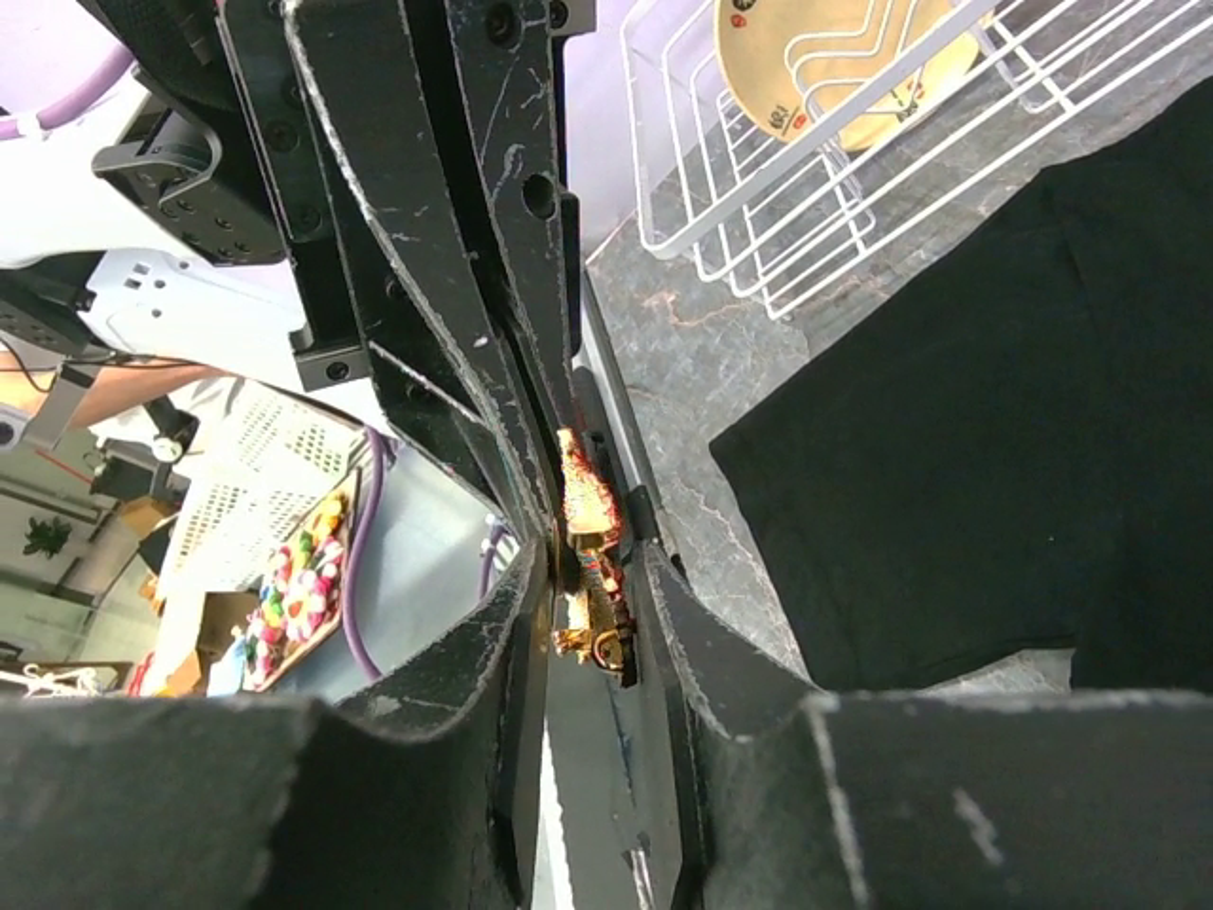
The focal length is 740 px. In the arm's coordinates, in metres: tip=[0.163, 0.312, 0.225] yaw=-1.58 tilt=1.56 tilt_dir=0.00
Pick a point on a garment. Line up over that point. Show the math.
Garment: at (975, 484)
Where the gripper would land: (996, 775)
Offset right in the picture ≈ 0.031 m, after correcting for the viewing angle (in raw pixels, the point is left of the landing spot)
Offset up in the picture ≈ 0.115 m
Picture right, in the arm's axes = (cos(yaw), sin(yaw)) = (cos(-1.58), sin(-1.58)) = (-0.009, -1.000)
Picture up, in the arm's axes = (-sin(yaw), cos(yaw)) = (1.000, -0.009)
Move = offset right × picture right + offset up × picture up = 0.031 × (-0.009, -1.000) + 0.115 × (1.000, -0.009) = (0.115, -0.032) m
New position = tip + move = (0.163, 0.312) + (0.115, -0.032) = (0.278, 0.280) m
Distance to move = √(0.115² + (-0.032)²) = 0.119 m
Already lined up (within 0.02 m)? 0.119 ≥ 0.02, so no
